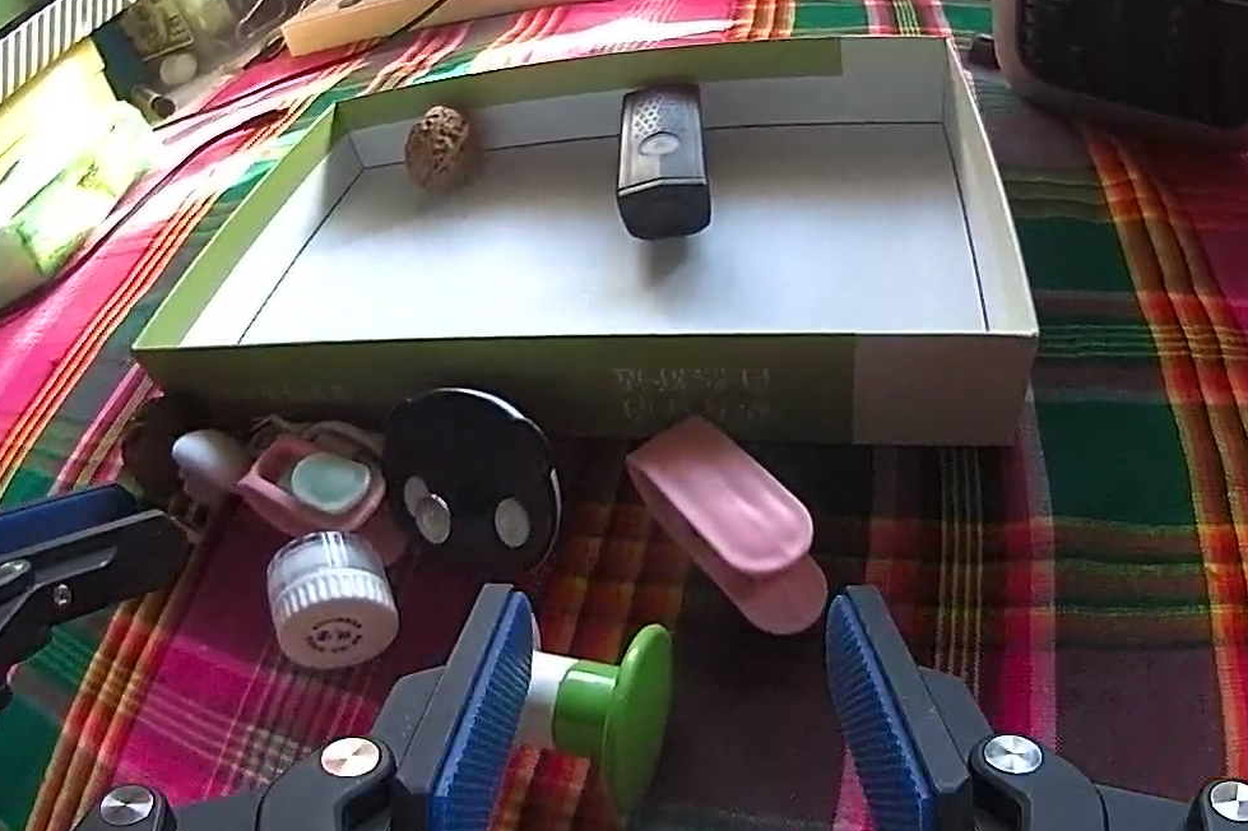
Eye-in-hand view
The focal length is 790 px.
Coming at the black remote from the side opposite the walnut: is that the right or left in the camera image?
Right.
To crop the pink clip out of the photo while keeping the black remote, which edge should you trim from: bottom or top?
Bottom.
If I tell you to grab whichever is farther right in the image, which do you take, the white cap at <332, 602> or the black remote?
The black remote.
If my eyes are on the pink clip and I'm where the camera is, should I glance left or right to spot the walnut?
Left.
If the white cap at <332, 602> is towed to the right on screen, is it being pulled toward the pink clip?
Yes.
